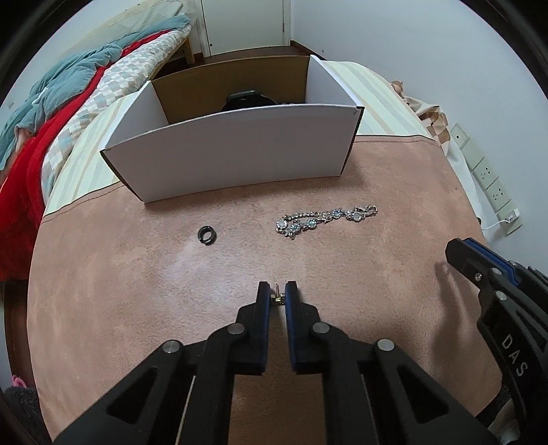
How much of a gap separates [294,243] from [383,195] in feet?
0.30

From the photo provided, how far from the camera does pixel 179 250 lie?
0.14 meters

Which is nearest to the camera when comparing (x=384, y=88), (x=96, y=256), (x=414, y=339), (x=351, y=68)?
(x=414, y=339)

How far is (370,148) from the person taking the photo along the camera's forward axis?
0.19 m

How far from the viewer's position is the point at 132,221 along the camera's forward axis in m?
0.16

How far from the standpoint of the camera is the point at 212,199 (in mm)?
164

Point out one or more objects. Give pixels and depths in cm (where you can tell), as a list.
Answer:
- small gold earring (276, 297): 12.9 cm
- white cardboard box (239, 150): 13.3 cm
- silver bracelet (325, 217)

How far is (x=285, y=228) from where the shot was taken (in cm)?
15.2

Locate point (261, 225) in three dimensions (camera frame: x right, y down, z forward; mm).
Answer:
(-10, -5, 154)

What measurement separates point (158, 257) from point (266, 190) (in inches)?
3.98

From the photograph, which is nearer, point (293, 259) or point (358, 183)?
point (293, 259)

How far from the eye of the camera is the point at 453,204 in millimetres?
163

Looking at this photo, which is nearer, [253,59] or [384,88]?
[253,59]

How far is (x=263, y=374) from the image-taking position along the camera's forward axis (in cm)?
10.8

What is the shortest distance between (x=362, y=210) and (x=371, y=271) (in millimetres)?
50

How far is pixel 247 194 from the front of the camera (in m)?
0.17

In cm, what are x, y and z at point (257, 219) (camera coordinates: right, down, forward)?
(-1.4, -0.9, 15.5)

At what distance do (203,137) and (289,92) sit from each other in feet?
0.48
